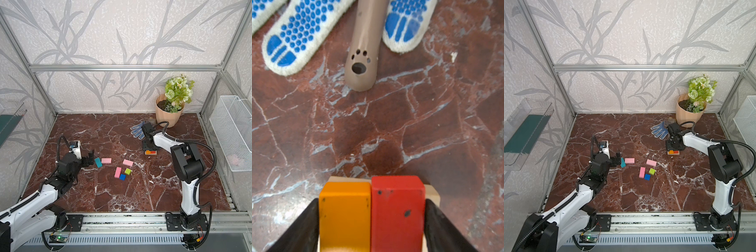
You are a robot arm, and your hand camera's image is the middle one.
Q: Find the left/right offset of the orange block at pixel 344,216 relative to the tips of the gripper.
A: Left by 1.3cm.
